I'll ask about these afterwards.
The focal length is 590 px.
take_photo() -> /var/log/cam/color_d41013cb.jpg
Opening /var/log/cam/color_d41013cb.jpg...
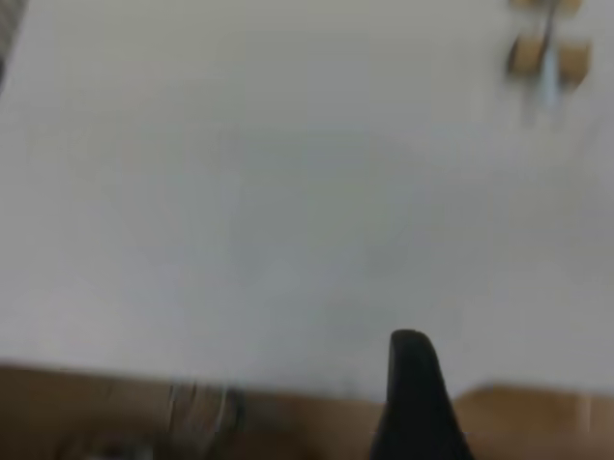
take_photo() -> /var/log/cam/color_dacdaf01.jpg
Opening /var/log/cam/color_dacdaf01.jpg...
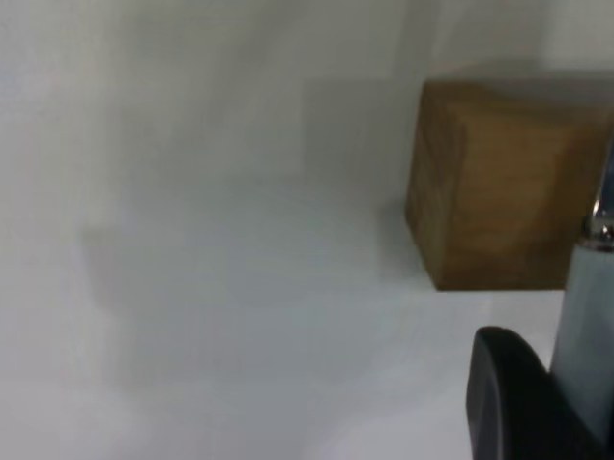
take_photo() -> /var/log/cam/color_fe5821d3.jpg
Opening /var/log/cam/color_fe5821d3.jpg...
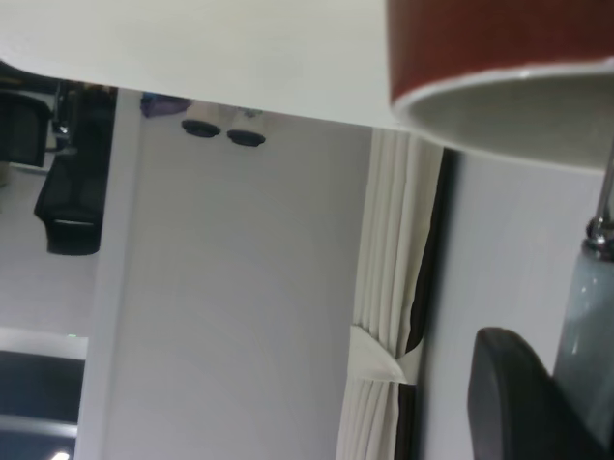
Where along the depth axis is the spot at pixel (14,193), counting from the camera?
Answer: Approx. 475.4 centimeters.
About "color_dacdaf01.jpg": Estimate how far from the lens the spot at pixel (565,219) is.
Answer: Approx. 9.5 centimeters.
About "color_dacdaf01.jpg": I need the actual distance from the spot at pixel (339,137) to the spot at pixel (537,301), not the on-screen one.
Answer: Approx. 6.6 centimeters.
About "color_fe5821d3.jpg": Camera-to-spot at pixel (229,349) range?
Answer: Approx. 161.2 centimeters.
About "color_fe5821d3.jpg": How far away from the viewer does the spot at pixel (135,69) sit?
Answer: Approx. 51.7 centimeters.
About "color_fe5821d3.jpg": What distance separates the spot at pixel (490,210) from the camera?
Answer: Approx. 95.0 centimeters.
